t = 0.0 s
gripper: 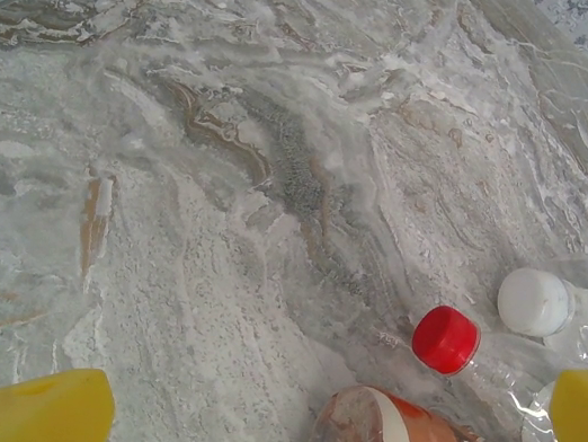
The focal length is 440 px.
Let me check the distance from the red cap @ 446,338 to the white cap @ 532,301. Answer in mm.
77 mm
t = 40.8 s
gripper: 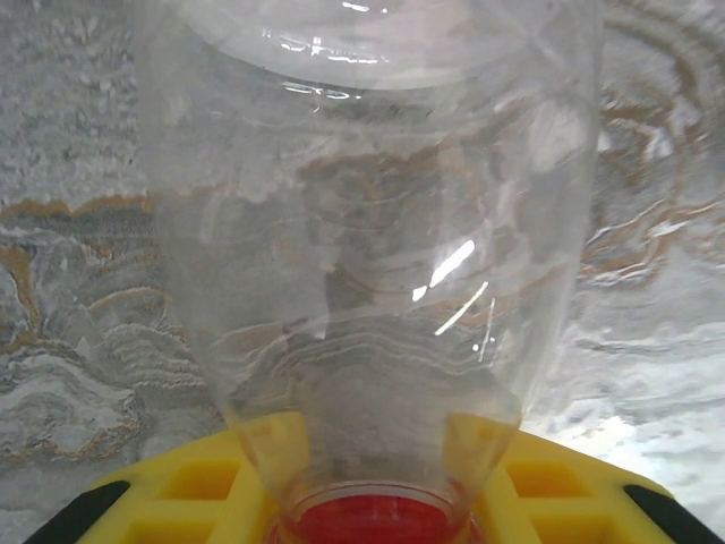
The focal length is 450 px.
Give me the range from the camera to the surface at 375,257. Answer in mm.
106 mm
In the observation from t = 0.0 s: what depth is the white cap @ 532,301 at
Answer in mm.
248 mm
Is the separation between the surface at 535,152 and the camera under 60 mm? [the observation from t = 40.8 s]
No
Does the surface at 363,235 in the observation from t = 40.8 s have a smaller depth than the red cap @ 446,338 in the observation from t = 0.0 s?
Yes
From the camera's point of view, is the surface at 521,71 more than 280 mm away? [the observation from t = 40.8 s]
No
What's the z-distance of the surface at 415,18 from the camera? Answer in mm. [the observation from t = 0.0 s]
353 mm
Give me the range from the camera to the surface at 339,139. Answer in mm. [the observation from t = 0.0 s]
285 mm
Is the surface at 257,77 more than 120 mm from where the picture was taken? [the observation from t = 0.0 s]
Yes
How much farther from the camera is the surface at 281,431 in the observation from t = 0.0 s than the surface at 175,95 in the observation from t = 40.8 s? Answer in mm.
109 mm
